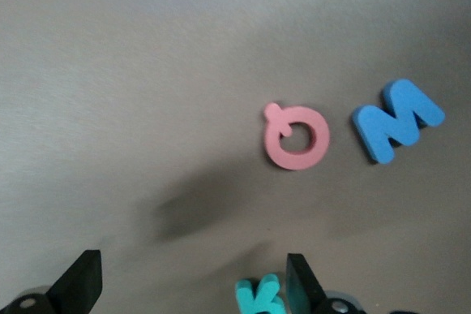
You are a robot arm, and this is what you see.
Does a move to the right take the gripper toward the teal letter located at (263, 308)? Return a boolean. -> true
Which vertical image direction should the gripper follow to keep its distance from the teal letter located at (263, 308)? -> up
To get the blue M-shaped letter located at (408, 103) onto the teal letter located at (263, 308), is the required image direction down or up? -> down
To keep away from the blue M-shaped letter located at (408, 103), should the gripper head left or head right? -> left
